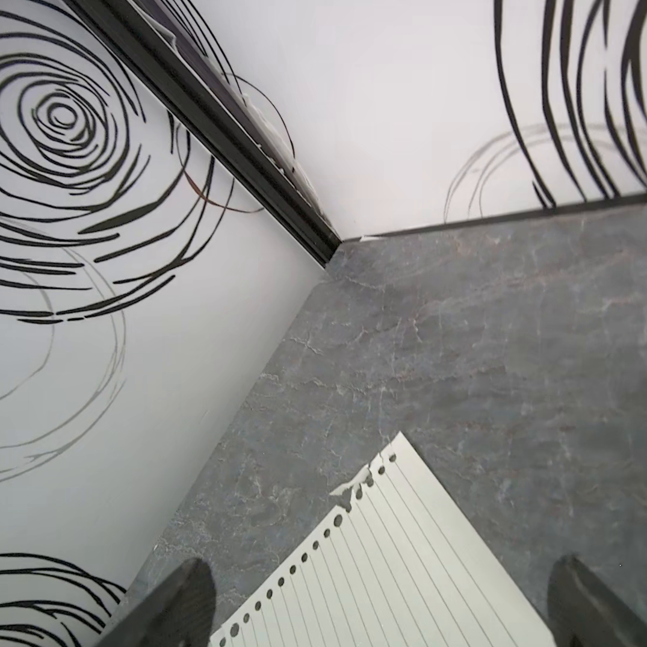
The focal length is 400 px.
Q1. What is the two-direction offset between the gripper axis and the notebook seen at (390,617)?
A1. right: 0.4 centimeters, down: 10.2 centimeters

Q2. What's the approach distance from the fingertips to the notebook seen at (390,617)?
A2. 5.4 centimeters

